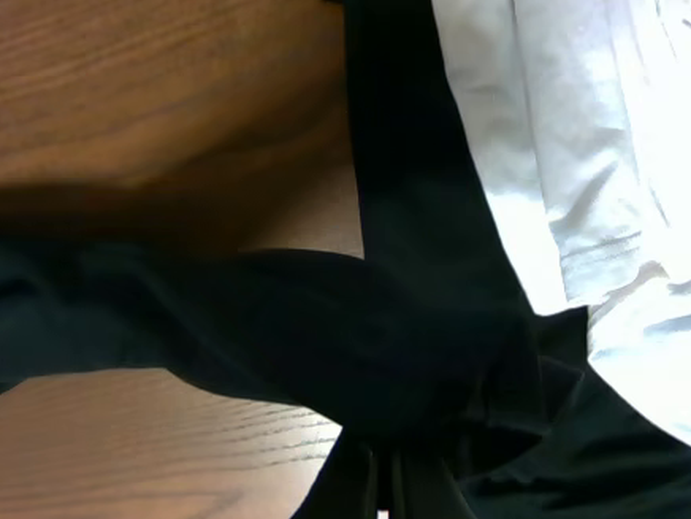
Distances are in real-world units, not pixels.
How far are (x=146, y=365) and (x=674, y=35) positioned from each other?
0.32m

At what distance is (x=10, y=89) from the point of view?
0.972 feet

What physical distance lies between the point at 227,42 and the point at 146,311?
14.7 cm

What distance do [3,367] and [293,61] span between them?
0.820 feet

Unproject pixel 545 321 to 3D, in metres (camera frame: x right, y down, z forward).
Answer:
(0.105, 0.032, 0.261)

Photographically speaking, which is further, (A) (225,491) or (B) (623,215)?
(A) (225,491)

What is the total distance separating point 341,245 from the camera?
0.28 metres

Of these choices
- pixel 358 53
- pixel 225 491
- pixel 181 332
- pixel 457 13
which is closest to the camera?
pixel 457 13

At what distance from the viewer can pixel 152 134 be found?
0.939ft

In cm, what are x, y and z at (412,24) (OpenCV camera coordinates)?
(3.2, -11.0, 23.8)

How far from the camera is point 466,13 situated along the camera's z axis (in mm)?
218

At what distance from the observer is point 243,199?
11.20 inches

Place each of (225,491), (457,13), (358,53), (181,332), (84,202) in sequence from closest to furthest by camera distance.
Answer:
1. (457,13)
2. (358,53)
3. (181,332)
4. (84,202)
5. (225,491)

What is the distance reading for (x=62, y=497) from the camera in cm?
34.8

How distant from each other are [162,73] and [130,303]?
0.12 meters

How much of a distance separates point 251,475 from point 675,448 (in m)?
0.24

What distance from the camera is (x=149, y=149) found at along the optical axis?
28.9cm

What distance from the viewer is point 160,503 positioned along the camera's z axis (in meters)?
0.34

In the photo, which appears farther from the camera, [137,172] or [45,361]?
[45,361]

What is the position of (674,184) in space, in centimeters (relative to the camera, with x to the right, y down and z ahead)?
(15.5, -3.5, 22.9)

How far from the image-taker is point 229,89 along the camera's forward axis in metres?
0.27

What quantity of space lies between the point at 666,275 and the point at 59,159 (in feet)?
1.07

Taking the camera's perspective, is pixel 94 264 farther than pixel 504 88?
Yes
